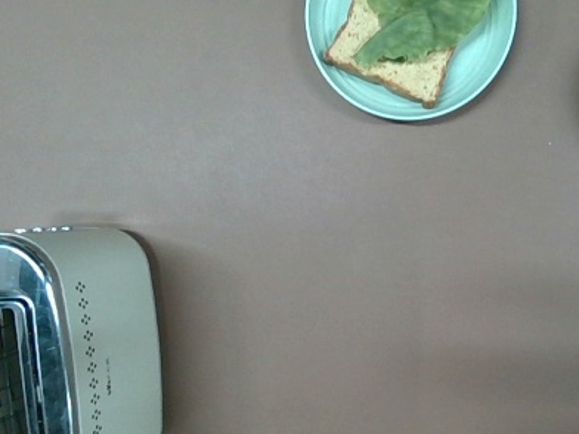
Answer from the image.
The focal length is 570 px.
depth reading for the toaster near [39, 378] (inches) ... 18.0
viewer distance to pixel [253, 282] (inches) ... 23.7
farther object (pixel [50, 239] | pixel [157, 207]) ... pixel [157, 207]
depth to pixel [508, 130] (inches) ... 21.6
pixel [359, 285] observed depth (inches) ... 22.8
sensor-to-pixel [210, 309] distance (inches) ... 24.0
